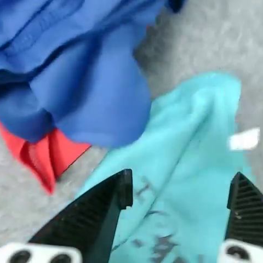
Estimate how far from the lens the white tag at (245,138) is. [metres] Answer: 0.198 metres.
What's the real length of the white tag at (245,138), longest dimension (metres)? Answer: 0.026 metres.
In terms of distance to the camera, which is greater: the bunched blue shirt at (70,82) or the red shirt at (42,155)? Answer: The red shirt.
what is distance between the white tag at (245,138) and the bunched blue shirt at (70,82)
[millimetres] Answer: 140 millimetres.
